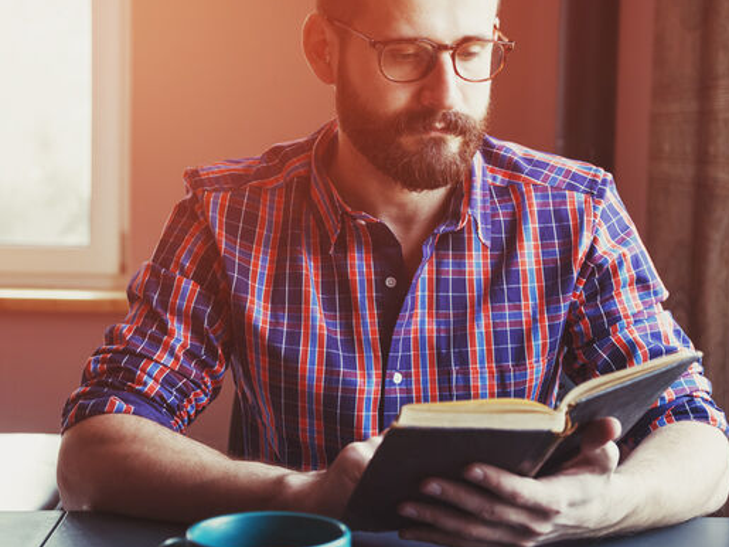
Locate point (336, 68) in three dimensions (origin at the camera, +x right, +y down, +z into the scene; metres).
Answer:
(-0.04, -0.29, 1.54)

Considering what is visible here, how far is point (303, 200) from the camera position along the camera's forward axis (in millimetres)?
1521

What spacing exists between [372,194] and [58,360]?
202 cm

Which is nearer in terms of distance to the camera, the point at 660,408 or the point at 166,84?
the point at 660,408

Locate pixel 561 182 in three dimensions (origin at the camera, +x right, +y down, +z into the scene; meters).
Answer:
(0.28, -0.13, 1.54)

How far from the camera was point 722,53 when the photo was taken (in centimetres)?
192

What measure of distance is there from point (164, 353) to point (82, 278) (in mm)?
2173

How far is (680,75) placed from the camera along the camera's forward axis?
2124mm

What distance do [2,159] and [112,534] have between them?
8.62ft

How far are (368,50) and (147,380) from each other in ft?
1.67

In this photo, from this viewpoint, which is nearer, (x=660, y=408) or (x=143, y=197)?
(x=660, y=408)

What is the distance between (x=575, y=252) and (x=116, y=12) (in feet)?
7.37

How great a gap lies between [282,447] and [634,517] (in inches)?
22.5

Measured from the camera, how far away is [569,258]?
4.81ft

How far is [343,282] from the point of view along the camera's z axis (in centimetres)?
146

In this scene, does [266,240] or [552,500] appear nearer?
[552,500]

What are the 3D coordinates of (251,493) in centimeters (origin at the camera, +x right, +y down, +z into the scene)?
(-11, 22, 110)

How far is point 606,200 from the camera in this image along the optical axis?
1528 millimetres

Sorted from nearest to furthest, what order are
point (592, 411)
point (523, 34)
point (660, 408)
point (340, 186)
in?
point (592, 411)
point (660, 408)
point (340, 186)
point (523, 34)

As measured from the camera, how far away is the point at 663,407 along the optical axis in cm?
131

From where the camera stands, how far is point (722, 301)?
75.4 inches

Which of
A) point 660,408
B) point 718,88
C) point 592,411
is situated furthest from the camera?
point 718,88

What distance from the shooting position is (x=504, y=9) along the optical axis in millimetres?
3194
